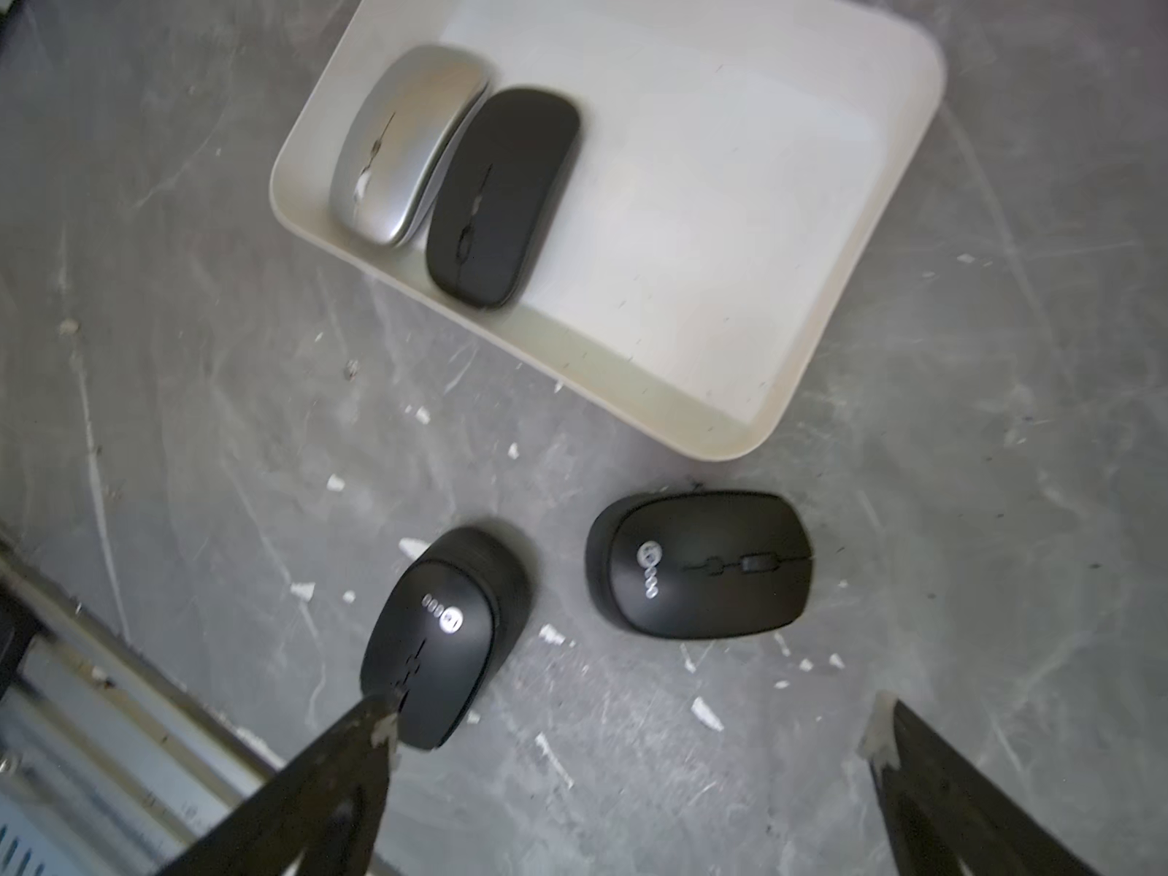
the black mouse @ (696, 561) size along longest axis:
3.9 inches
the black mouse @ (696, 561) depth from viewpoint:
8.2 inches
